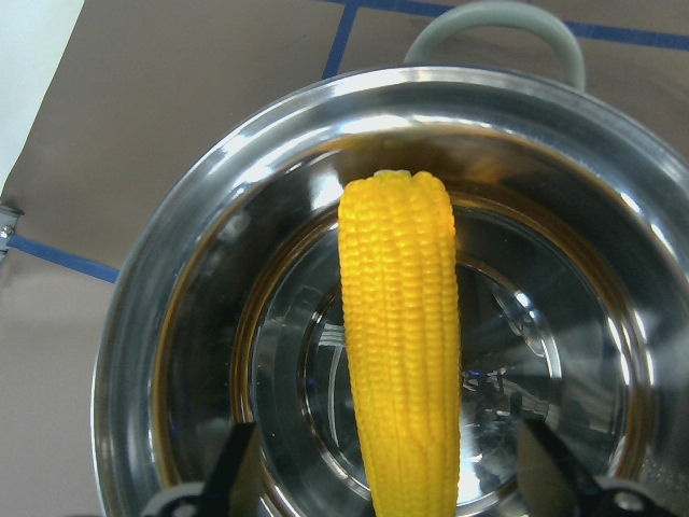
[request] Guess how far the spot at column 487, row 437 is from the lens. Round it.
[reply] The image puts the spot at column 487, row 437 at a depth of 25cm.
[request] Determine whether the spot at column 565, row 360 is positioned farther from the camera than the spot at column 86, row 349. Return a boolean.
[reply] False
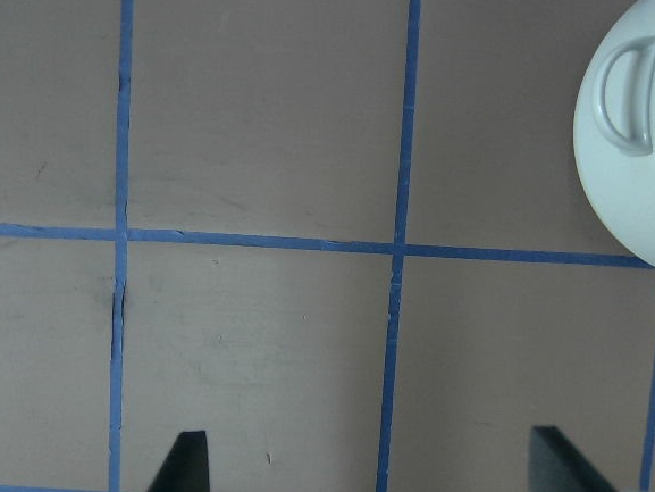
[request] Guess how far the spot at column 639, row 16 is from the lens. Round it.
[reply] The image puts the spot at column 639, row 16 at a depth of 35cm.
